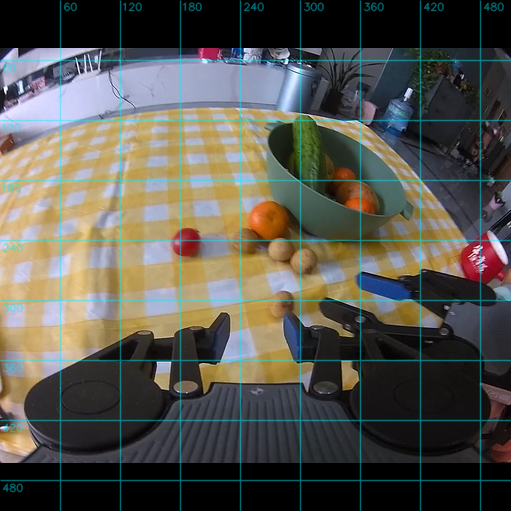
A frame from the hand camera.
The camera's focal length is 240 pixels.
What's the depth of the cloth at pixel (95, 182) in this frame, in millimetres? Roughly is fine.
Close to 275 millimeters.
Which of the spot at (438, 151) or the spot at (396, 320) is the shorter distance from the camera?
Pretty sure it's the spot at (396, 320).
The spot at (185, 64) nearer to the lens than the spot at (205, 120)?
Nope
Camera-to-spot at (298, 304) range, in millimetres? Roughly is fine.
Approximately 237 millimeters.
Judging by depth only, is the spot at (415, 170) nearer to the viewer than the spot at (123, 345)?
Nope
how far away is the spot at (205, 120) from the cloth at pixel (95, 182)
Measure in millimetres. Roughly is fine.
roughly 260 millimeters
